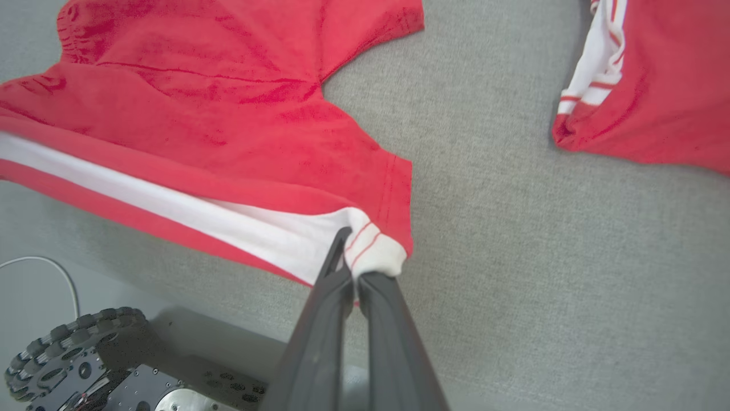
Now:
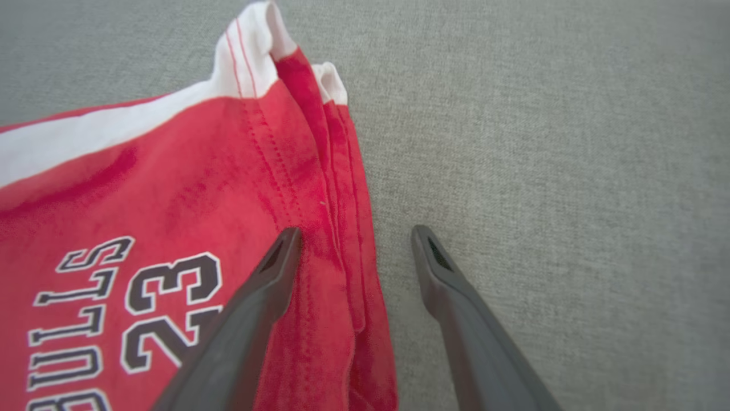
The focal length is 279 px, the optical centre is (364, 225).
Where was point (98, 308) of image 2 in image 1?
out of view
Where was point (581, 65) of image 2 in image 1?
out of view
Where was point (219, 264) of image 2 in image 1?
out of view
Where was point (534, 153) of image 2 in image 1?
out of view
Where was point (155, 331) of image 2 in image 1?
out of view
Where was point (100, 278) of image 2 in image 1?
out of view
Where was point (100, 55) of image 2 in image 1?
out of view
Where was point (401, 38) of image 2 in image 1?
out of view
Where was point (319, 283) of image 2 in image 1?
out of view
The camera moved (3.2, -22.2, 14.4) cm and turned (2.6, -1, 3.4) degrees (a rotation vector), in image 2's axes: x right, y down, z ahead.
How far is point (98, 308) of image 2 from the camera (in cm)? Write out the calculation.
In image 1: out of view, so can't triangulate
Depth by eye ≈ 9.6 cm
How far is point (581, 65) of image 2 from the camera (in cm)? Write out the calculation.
In image 1: out of view, so can't triangulate
Depth by eye ≈ 12.5 cm
